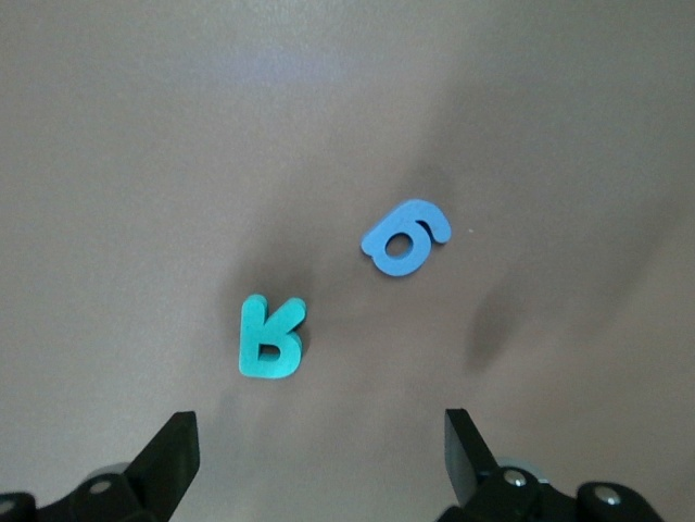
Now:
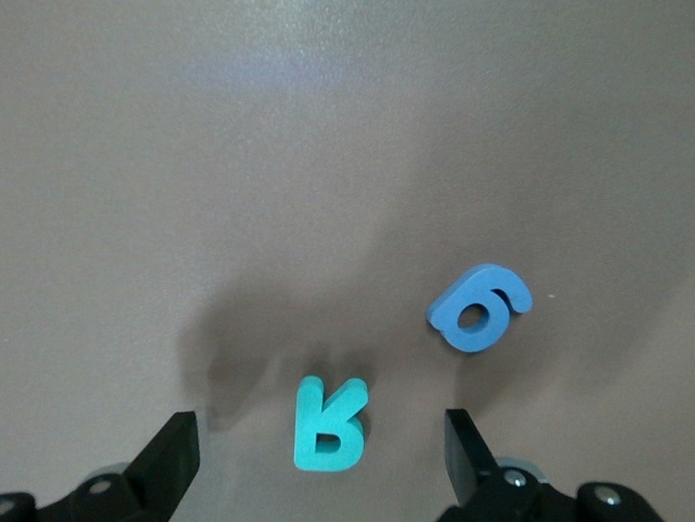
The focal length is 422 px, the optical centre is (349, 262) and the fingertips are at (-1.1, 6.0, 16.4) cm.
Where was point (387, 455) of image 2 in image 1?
[323, 366]
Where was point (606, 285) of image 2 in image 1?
[518, 223]
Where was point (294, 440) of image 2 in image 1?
[239, 350]
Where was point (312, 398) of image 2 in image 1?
[255, 313]
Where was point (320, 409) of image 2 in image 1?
[263, 323]
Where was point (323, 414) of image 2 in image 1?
[265, 327]
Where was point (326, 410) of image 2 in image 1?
[267, 324]
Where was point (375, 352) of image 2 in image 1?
[313, 274]
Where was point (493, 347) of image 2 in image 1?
[416, 272]
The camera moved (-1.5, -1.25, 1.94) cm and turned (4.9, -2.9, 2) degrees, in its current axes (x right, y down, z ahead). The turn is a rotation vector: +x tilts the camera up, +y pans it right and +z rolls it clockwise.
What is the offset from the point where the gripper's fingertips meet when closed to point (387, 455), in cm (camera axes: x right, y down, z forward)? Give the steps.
In image 1: (323, 366)
Lens distortion: small
With the camera's turn undone = (323, 366) rotated by (-4.9, 2.9, -2) degrees = (348, 405)
Parallax in y = 405 − 455 = -50 px
Pixels from centre = 405 − 262 = 143 px
Depth = (focal length × move down − pixels from centre × move ahead) / parallax = (422 × (-1.25) − 143 × 1.94) / (-50) = (-527.5 − 277.42) / (-50) = -804.92 / (-50) = 16.1 cm
Right of the camera = (x − centre x) × depth / focal length = (387 − 349) × 16.1 / 422 = 1.4 cm
Down from the camera = (y − centre y) × depth / focal length = (455 − 262) × 16.1 / 422 = 7.4 cm
From the fingertips = (right, down, depth) − fingertips = (1.4, 7.4, 16.1) − (-1.1, 6.0, 16.4) = (2.5, 1.4, -0.3) cm
Between the fingers? maybe
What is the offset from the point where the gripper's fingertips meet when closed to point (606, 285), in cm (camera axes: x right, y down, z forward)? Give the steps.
In image 1: (518, 223)
Lens distortion: small
With the camera's turn undone = (518, 223) rotated by (-4.9, 2.9, -2) degrees = (542, 252)
Parallax in x = 542 − 606 = -64 px
Pixels from centre = 542 − 349 = 193 px
Depth = (focal length × move right − pixels from centre × move ahead) / parallax = (422 × (-1.5) − 193 × 1.94) / (-64) = (-633 − 374.42) / (-64) = -1007.42 / (-64) = 15.7 cm
Right of the camera = (x − centre x) × depth / focal length = (606 − 349) × 15.7 / 422 = 9.6 cm
Down from the camera = (y − centre y) × depth / focal length = (285 − 262) × 15.7 / 422 = 0.9 cm
From the fingertips = (right, down, depth) − fingertips = (9.6, 0.9, 15.7) − (-1.1, 6.0, 16.4) = (10.7, -5.1, -0.7) cm
Between the fingers? no
